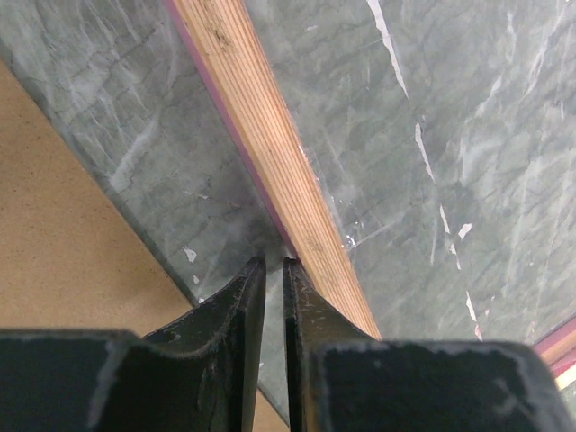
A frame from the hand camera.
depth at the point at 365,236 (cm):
16.6
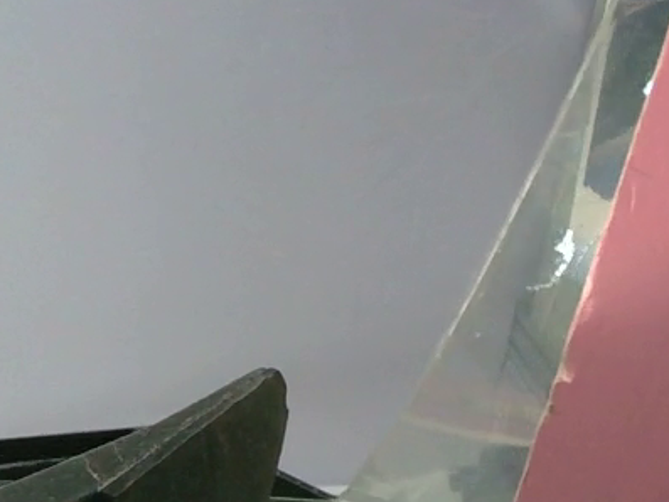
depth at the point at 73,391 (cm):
79.0
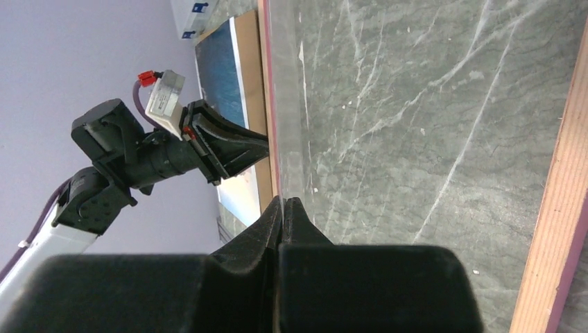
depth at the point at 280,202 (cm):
13.0
